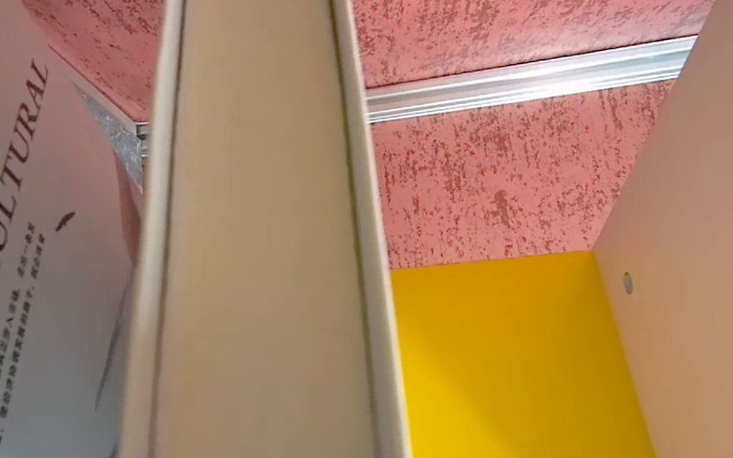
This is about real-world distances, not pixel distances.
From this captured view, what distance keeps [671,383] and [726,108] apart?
117 mm

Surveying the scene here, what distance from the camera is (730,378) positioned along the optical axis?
240 millimetres

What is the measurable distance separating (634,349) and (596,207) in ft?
1.556

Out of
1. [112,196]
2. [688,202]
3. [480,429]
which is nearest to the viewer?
[112,196]

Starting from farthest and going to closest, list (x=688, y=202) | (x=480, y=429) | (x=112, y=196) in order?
(x=480, y=429)
(x=688, y=202)
(x=112, y=196)

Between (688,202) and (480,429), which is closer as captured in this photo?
(688,202)

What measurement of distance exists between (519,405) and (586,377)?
0.037 m

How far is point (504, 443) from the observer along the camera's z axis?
0.304 meters

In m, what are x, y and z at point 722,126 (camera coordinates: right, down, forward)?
(0.119, -0.033, 0.228)

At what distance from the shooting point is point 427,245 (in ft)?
2.500

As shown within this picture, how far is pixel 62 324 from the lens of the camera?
0.151 meters

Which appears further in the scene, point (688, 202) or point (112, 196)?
point (688, 202)

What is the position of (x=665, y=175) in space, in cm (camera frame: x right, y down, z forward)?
(12.0, -2.0, 27.0)

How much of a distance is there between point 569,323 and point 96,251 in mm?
253

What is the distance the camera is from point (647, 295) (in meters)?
0.296

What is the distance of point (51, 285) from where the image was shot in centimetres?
14.7

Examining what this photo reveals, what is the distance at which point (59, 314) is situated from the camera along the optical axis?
150mm

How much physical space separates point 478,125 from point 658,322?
520 millimetres

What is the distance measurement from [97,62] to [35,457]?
52.9 centimetres

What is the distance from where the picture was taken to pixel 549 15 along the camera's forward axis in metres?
0.637

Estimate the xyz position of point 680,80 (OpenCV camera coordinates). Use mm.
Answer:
(117, -53, 251)

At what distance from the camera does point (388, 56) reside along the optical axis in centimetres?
67.6

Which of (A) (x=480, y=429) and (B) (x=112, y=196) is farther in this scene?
(A) (x=480, y=429)
